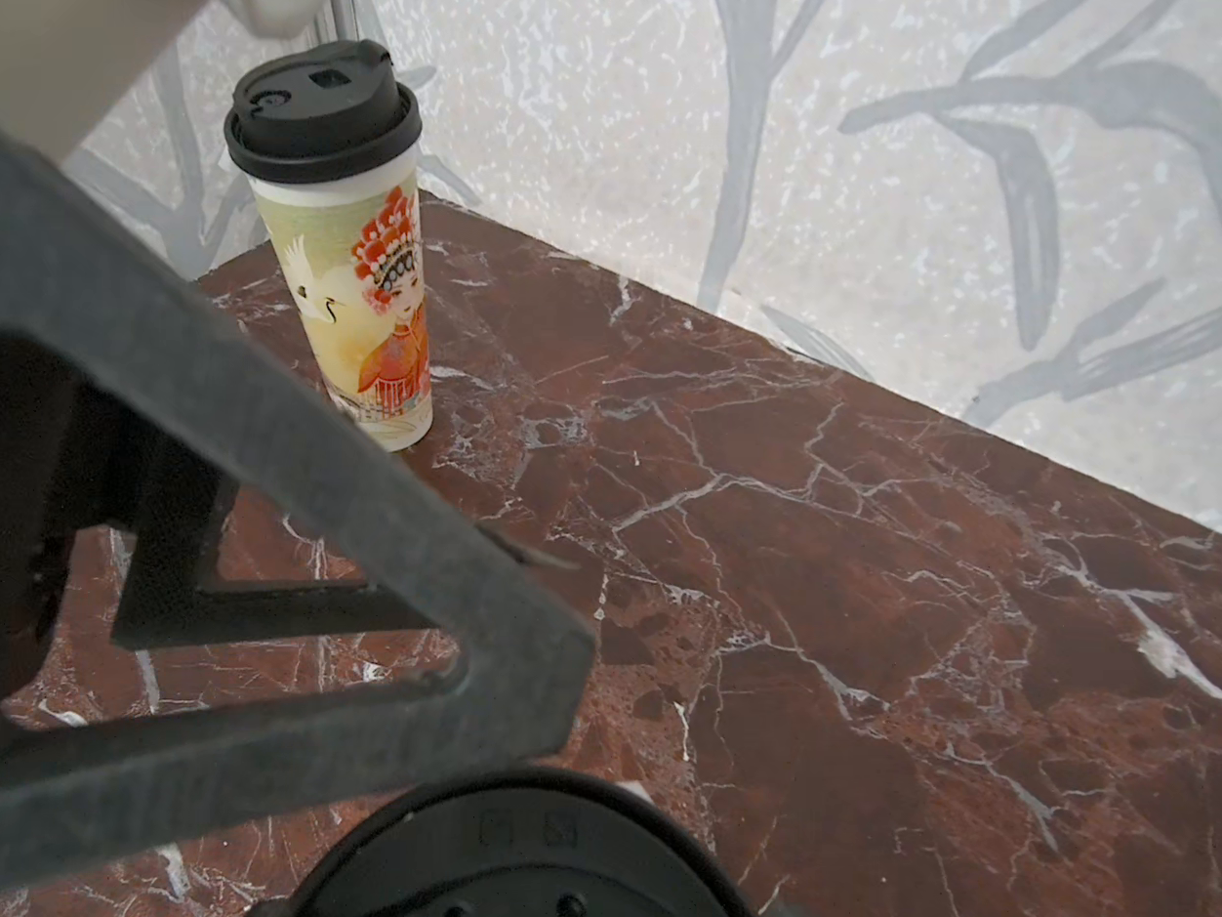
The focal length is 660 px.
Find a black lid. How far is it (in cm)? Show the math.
Position in the image: (322, 117)
Opposite edges: (226, 144), (407, 88)
Size in pixels = sqrt((407 - 226)^2 + (144 - 88)^2) = 189 px
True size: about 8.5 cm
Depth = focal length * true size / size in pixels = 660 * 8.5 / 189 = 29.7 cm
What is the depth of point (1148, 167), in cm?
33.1
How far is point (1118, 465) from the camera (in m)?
0.409
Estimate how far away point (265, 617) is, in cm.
14.0
